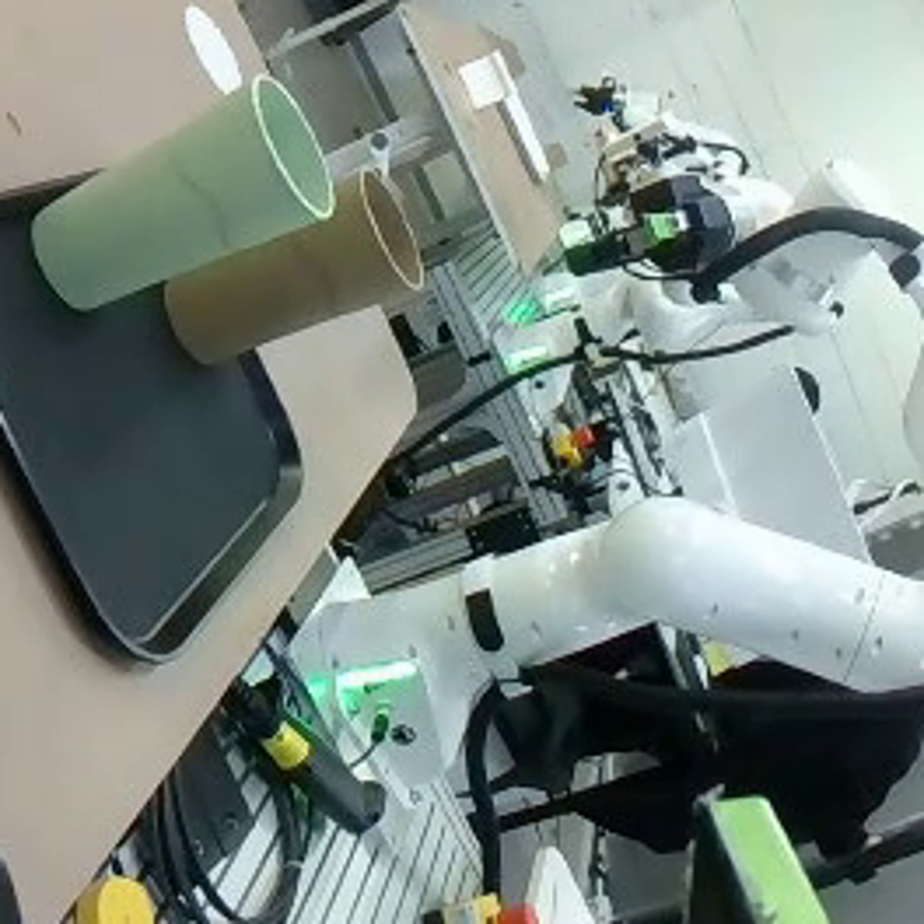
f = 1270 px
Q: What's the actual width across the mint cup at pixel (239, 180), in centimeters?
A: 6.8
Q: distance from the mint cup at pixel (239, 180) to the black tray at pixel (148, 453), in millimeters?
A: 182
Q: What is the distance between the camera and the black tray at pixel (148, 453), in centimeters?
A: 73.7
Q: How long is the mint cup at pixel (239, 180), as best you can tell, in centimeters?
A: 17.0
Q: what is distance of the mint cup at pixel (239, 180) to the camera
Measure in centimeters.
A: 64.6
